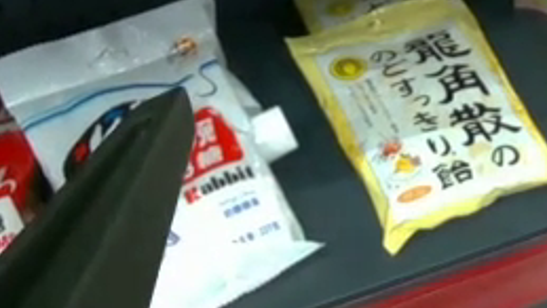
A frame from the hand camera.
How far off is point (383, 165) from whoever took this picture (centimeters)? Just the number. 43.7
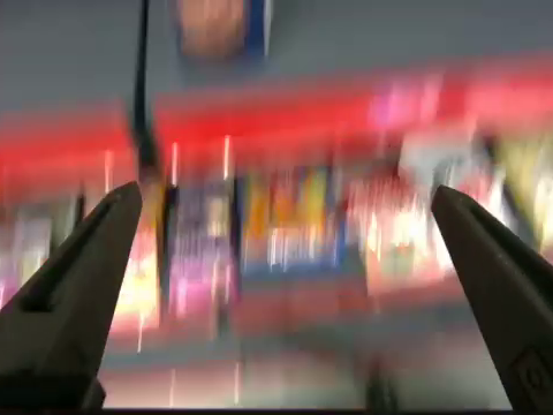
How far off is point (335, 32) from whoever took this picture (centimeters)? Just the number. 26.5
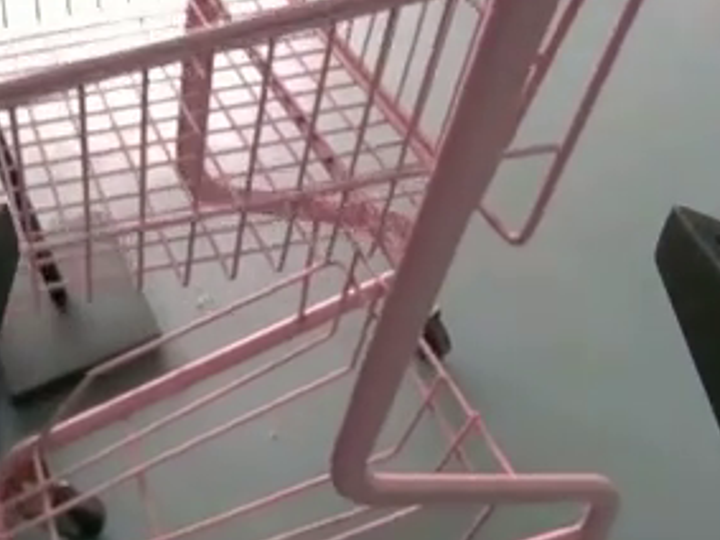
How far off is point (270, 482) from whoever took this picture (centimeters)? Just the number. 95.9
